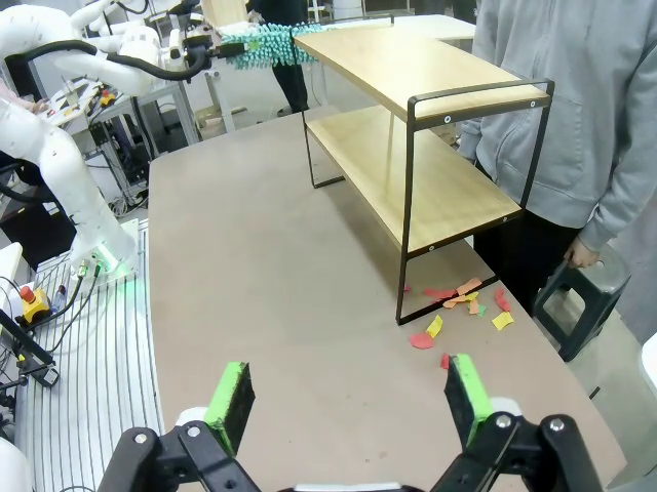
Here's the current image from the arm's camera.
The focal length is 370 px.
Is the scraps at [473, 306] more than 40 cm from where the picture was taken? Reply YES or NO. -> YES.
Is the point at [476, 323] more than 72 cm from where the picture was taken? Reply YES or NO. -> NO.
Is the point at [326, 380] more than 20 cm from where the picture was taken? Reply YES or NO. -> YES.
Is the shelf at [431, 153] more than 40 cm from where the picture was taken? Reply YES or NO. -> YES.
